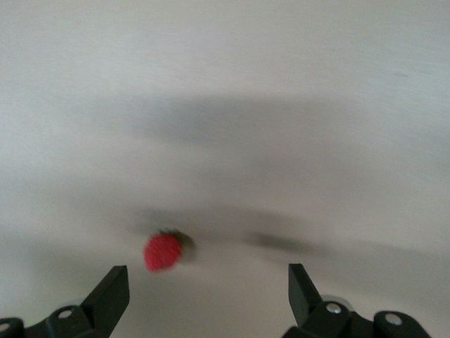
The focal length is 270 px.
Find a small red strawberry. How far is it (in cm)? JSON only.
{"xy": [163, 249], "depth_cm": 22.6}
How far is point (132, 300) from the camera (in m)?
0.27
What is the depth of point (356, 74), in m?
0.16
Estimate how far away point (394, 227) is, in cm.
17.2
